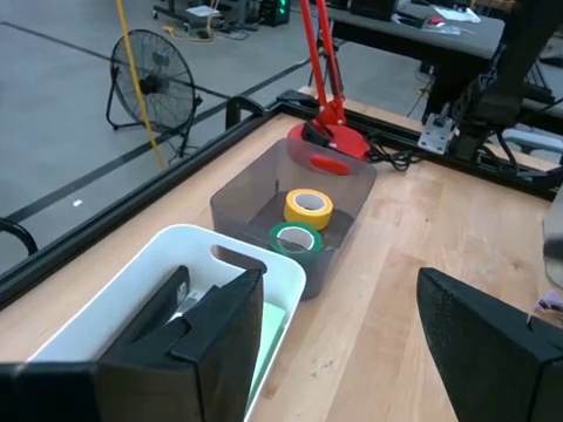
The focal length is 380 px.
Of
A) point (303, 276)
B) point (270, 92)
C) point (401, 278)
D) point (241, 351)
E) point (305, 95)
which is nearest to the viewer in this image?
point (241, 351)

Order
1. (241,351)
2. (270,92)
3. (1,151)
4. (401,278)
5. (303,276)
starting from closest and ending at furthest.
1. (241,351)
2. (303,276)
3. (401,278)
4. (1,151)
5. (270,92)

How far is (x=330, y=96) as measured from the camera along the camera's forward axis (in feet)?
2.124

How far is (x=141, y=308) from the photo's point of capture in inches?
13.05

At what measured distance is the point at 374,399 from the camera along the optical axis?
0.322m

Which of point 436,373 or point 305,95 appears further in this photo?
point 305,95

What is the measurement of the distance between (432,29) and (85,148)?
6.326 ft

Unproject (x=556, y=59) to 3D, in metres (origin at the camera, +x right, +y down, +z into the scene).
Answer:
(0.895, -0.495, 1.178)

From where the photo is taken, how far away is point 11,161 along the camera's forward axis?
2.003 metres

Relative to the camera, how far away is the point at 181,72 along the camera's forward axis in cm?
212.7

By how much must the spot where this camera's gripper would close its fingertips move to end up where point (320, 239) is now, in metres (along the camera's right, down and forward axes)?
(0.030, 0.013, 0.331)

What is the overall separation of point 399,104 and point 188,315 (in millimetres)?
3229

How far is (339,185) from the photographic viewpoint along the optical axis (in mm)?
521

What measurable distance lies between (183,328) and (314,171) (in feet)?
1.538

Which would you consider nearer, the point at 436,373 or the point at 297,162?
the point at 436,373

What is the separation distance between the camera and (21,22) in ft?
12.102

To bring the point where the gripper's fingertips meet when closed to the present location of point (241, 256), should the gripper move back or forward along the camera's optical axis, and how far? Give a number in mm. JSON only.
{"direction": "forward", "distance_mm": 252}

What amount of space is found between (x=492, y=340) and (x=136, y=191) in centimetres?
47.2

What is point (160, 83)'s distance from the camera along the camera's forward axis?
85.83 inches

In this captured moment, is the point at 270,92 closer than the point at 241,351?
No

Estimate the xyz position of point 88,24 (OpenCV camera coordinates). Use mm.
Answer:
(-1935, -1882, 3923)

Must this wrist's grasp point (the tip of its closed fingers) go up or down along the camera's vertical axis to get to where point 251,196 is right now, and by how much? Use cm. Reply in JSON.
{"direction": "up", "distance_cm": 3.8}

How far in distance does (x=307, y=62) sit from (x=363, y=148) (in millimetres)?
3565

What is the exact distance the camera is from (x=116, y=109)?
8.152 feet

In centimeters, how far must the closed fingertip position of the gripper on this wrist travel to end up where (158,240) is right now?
26.3

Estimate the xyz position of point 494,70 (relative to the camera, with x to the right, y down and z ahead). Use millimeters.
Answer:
(332, -219, 571)

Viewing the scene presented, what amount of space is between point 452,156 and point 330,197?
11.63 inches
